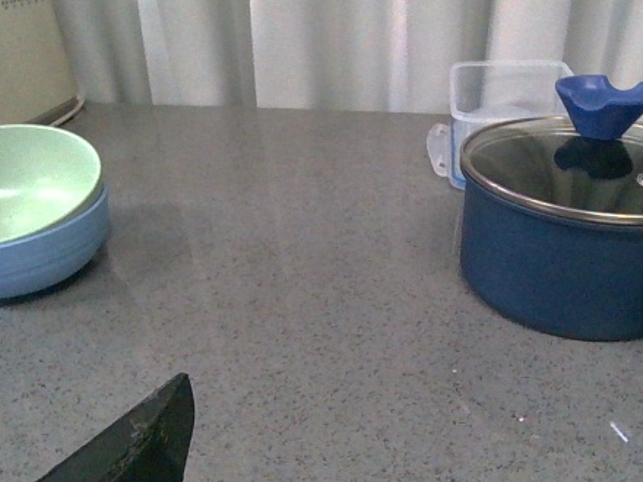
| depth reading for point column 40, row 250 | 38 cm |
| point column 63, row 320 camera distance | 39 cm |
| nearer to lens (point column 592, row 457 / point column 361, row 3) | Point column 592, row 457 |
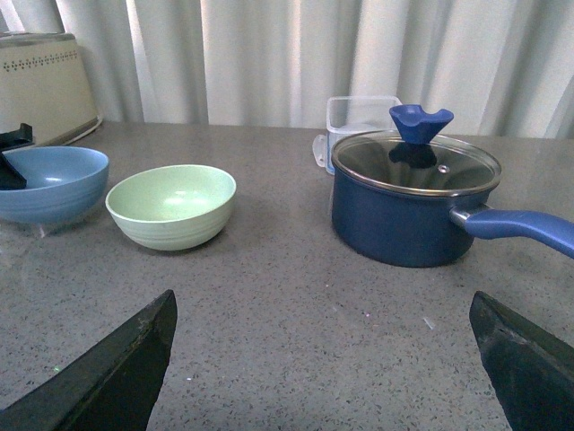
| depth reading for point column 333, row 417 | 23 cm |
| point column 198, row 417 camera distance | 23 cm |
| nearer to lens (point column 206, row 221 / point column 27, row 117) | Point column 206, row 221 |
